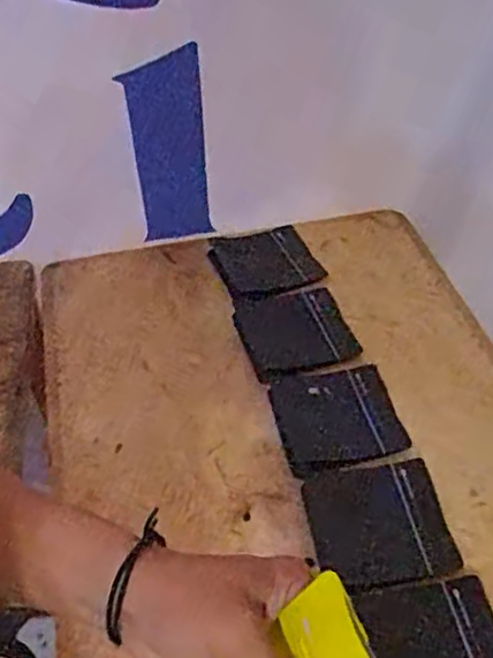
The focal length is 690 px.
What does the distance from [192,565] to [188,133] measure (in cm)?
69.4

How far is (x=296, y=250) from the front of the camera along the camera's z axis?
1058mm

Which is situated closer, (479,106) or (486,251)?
(479,106)

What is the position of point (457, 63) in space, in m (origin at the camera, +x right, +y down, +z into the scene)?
(0.324, -0.406, 1.040)

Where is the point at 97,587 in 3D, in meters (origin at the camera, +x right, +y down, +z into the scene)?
(-0.076, 0.132, 0.359)

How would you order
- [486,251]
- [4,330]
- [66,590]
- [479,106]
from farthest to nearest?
[486,251], [479,106], [4,330], [66,590]

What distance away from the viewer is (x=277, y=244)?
1.069 meters

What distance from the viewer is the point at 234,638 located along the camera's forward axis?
1.058ft

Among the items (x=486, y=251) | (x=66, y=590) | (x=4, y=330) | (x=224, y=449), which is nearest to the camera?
(x=66, y=590)

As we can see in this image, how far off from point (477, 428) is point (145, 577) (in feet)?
1.937

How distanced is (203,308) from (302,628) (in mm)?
665

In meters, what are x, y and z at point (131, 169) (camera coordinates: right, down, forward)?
(-0.156, -0.217, 0.956)

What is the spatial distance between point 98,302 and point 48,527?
66.1 cm

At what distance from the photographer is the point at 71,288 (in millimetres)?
1022

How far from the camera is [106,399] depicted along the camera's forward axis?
868mm

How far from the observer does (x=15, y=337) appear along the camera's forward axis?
0.958m

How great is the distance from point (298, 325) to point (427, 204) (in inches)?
24.21

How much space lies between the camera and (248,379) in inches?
34.38

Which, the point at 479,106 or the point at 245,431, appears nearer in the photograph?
the point at 245,431

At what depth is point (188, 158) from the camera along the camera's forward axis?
96.4 centimetres

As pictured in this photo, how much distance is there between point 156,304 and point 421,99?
0.581 metres

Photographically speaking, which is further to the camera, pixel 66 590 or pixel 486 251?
pixel 486 251

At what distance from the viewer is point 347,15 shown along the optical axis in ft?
3.085
